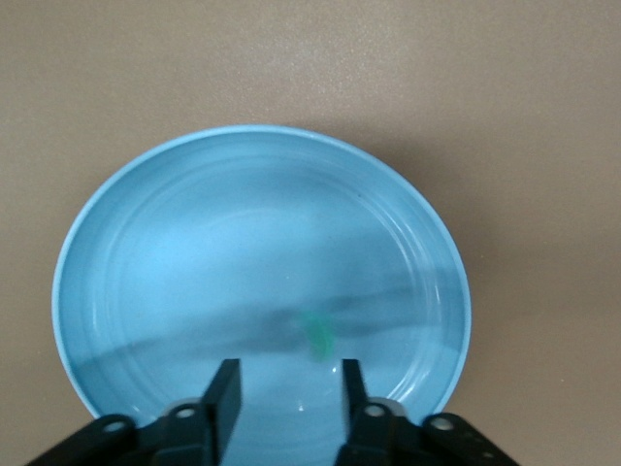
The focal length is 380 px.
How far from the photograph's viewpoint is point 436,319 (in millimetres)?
188

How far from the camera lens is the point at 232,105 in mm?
171

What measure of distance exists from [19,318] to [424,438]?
212 mm

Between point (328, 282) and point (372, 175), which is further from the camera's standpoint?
point (328, 282)

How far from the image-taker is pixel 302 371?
206 mm

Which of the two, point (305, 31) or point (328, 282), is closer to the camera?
point (305, 31)

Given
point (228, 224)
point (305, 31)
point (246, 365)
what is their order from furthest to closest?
point (246, 365), point (228, 224), point (305, 31)

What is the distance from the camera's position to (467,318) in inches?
6.89

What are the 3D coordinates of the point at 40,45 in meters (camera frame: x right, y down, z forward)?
(-0.119, -0.084, 0.163)

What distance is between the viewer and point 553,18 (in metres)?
0.163

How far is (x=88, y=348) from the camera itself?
186 mm

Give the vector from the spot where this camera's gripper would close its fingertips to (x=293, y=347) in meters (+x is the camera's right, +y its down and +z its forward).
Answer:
(0.000, -0.003, 0.038)

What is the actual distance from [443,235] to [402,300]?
0.045 m

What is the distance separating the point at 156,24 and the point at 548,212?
20.4cm

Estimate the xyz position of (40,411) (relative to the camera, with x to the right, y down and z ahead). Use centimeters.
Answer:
(-15.9, 10.1, 21.7)

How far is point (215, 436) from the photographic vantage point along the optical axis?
12.2 centimetres

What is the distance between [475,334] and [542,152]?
101 millimetres

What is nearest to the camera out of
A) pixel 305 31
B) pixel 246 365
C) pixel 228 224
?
pixel 305 31

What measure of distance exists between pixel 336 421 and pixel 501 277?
0.121m

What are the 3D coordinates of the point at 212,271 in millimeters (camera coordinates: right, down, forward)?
(-51, 17, 190)

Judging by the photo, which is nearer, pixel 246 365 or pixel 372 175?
pixel 372 175

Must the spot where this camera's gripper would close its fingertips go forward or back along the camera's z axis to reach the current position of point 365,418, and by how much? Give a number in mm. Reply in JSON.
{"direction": "back", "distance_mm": 52}

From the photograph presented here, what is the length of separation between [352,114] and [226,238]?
8.4 cm

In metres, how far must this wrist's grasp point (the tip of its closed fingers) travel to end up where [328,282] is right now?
0.051

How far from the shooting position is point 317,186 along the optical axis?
176mm

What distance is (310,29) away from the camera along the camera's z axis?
163 millimetres

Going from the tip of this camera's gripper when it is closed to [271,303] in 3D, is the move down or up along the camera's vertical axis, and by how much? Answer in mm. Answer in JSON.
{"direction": "up", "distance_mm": 28}
